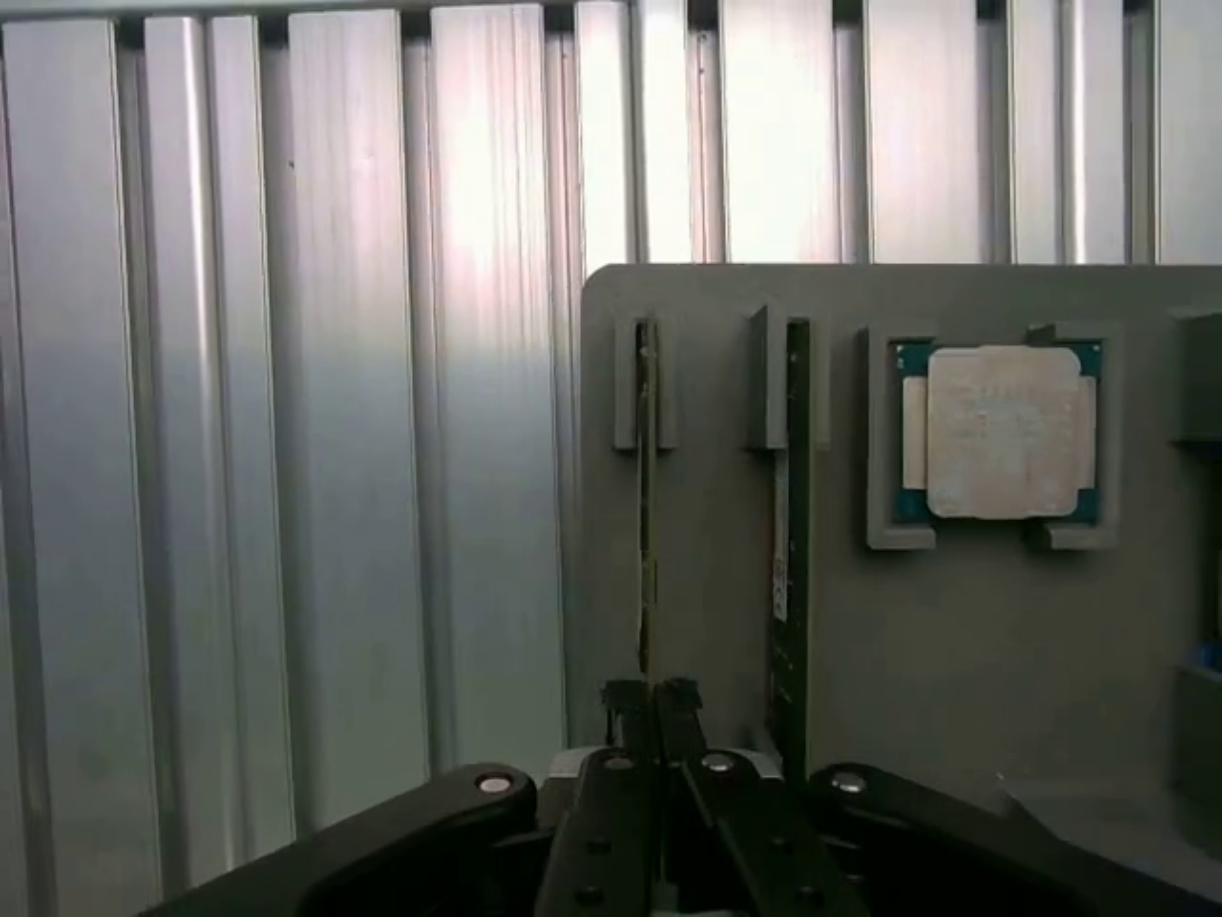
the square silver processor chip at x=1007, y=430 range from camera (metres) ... 0.186
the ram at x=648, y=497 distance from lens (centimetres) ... 19.4
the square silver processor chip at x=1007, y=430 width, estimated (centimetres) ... 3.9
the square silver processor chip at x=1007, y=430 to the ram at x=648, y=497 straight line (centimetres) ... 9.1
